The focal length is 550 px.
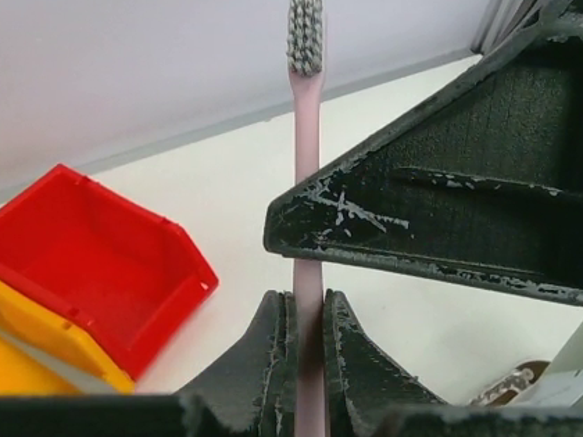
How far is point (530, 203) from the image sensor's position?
0.129 meters

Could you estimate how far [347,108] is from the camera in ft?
2.455

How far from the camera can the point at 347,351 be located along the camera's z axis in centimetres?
9.7

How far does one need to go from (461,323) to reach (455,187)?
447 millimetres

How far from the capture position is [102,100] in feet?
1.978

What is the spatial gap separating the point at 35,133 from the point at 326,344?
0.569 meters

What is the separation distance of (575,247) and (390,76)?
735 millimetres

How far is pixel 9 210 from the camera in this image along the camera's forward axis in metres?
0.472

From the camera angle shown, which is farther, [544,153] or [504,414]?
[544,153]

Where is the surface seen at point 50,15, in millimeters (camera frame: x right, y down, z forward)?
(-219, -184, 508)

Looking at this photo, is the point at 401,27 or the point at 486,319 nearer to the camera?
the point at 486,319

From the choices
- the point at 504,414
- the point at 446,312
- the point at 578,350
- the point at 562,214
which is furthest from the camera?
the point at 446,312

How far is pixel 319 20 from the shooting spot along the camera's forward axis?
0.137 meters

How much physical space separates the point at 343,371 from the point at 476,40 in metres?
0.932

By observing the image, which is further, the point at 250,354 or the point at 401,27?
the point at 401,27

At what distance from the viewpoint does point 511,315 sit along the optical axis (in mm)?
556

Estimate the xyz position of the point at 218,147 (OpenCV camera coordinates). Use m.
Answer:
(-0.088, -0.085, 0.670)

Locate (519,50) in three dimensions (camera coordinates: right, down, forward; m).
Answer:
(0.053, -0.039, 0.124)

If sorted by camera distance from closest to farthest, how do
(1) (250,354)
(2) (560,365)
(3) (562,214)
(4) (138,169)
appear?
(1) (250,354)
(3) (562,214)
(2) (560,365)
(4) (138,169)

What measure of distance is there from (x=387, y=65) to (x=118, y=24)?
16.84 inches

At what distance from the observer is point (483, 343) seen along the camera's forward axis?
0.531 meters

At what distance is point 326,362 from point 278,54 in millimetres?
648

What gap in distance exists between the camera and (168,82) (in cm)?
63.5
